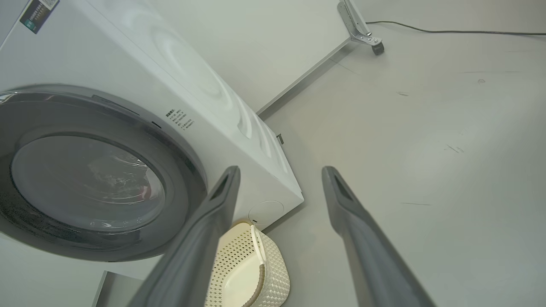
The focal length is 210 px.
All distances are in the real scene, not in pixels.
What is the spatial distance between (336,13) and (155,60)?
2.757ft

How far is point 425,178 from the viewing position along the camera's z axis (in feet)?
1.62

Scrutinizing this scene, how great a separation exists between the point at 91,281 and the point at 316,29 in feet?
5.59

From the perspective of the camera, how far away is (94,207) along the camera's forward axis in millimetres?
541

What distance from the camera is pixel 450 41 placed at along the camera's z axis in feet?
2.28

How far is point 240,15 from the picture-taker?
812 millimetres

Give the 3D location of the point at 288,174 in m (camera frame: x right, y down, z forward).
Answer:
(0.051, 0.021, 0.686)

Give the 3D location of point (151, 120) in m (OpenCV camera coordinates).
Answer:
(-0.228, -0.088, 0.391)

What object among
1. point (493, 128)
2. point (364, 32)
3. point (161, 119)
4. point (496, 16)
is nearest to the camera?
point (161, 119)

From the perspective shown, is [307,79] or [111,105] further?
[307,79]

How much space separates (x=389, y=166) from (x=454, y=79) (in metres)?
0.34

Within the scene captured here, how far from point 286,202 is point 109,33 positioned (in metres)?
0.52

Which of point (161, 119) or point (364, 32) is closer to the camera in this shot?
point (161, 119)

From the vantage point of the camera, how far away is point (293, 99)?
111.4 centimetres

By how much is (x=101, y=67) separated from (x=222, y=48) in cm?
64.9

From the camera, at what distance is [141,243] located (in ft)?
1.72

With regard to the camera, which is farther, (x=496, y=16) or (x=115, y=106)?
(x=496, y=16)

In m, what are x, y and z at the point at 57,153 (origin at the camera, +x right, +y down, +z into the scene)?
(-0.457, -0.029, 0.427)

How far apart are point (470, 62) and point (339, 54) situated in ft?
2.03

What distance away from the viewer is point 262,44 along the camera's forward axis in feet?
2.94

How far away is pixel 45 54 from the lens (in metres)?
0.29

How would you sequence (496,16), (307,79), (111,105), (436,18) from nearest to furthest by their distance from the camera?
(111,105) → (496,16) → (436,18) → (307,79)

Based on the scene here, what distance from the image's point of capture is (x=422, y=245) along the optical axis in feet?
1.38
